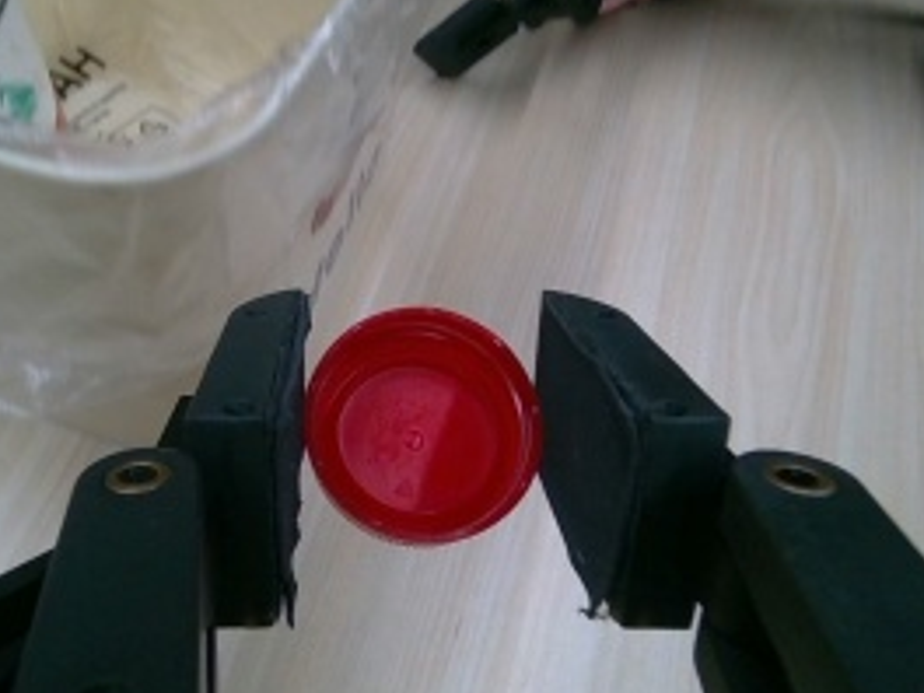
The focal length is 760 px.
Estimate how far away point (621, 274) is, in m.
0.283
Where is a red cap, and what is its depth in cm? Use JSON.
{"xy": [425, 407], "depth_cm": 9.8}
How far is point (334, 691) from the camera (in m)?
0.207
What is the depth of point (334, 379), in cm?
9.7
